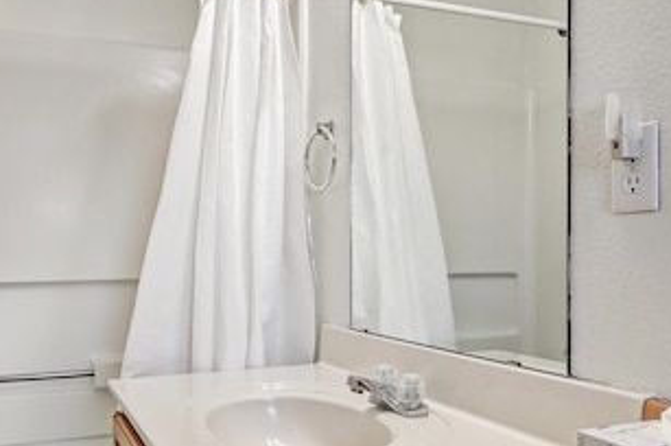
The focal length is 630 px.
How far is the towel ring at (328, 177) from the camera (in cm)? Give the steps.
Edge pixels: (322, 121), (319, 193)
Actual size ≈ 19.6 cm
Apparent size = √((322 − 319)² + (193 − 121)²) = 72 px
Depth = focal length × actual size / apparent size = 630 × 19.6 / 72 = 171.5 cm
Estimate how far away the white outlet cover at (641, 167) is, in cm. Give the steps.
Edge pixels: (640, 122), (640, 213)
Actual size ≈ 11.8 cm
Apparent size = 213 − 122 = 91 px
Depth = focal length × actual size / apparent size = 630 × 11.8 / 91 = 81.7 cm
